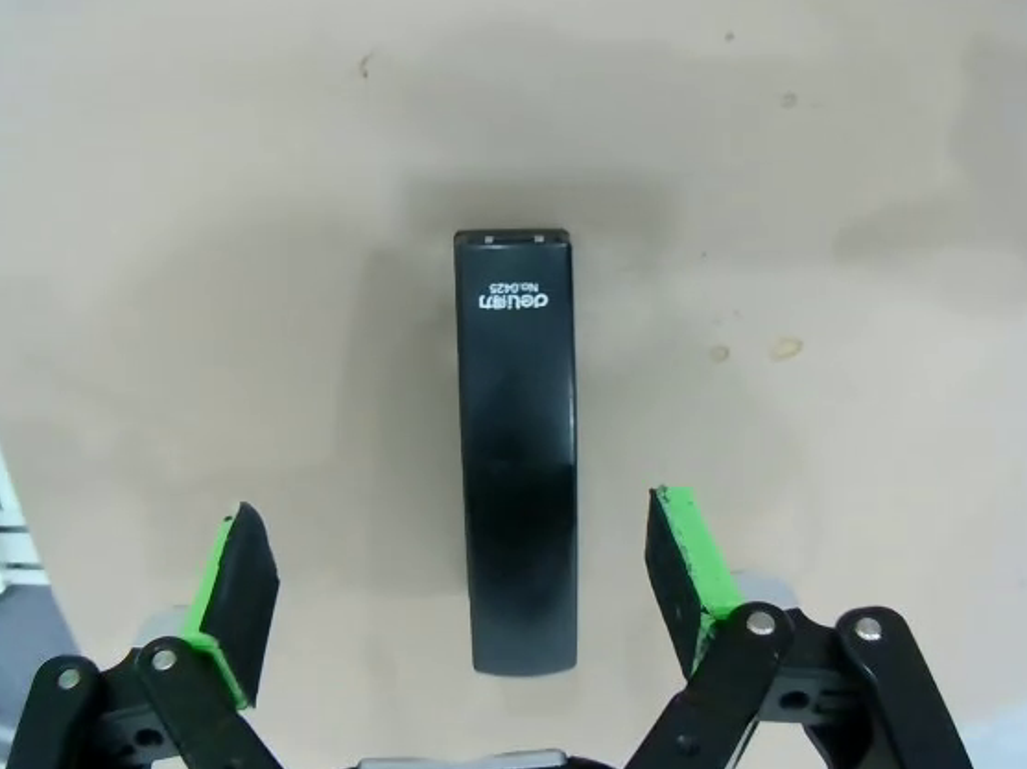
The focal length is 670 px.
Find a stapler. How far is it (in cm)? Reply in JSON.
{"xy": [519, 471], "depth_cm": 16.0}
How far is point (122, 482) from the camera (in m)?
0.200
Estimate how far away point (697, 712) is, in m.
0.078
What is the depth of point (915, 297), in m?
0.197
